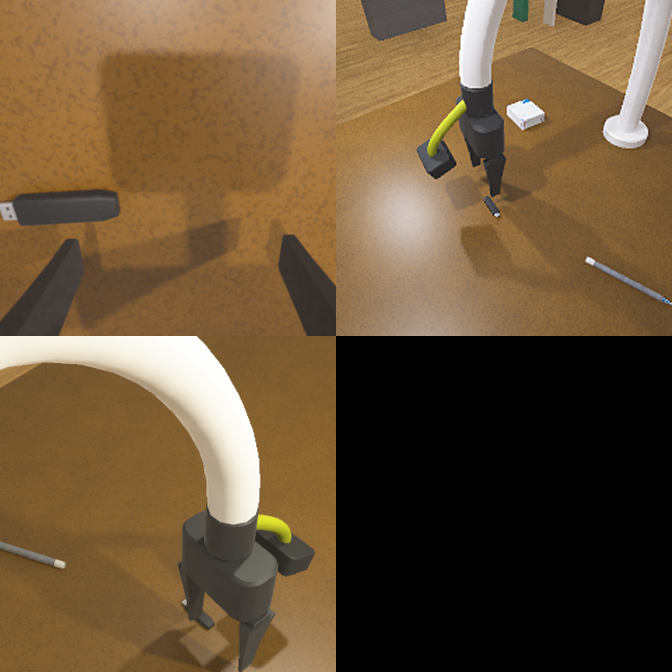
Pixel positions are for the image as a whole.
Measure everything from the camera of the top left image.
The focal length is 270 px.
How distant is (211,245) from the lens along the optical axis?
0.126 m

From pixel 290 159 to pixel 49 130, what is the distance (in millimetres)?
94

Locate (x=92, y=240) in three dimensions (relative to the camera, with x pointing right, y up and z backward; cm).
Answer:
(-3.3, -3.3, -12.6)

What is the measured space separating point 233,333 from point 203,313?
24 mm

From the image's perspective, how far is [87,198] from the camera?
0.109m

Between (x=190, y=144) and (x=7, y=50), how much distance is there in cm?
6.9

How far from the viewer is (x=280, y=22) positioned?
0.289 ft

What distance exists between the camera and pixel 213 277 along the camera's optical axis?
135 millimetres

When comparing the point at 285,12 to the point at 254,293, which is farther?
the point at 254,293

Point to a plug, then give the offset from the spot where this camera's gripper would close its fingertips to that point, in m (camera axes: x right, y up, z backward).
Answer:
(62,207), offset (-0.046, 0.017, -0.006)

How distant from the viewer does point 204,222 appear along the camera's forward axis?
0.121 m

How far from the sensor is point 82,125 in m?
0.104

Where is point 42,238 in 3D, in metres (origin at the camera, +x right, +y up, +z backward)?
(-0.055, -0.031, -0.126)

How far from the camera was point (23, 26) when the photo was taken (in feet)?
0.299

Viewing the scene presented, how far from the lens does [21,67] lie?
0.316 feet

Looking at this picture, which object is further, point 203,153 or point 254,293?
point 254,293

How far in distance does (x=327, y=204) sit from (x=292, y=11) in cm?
7.9
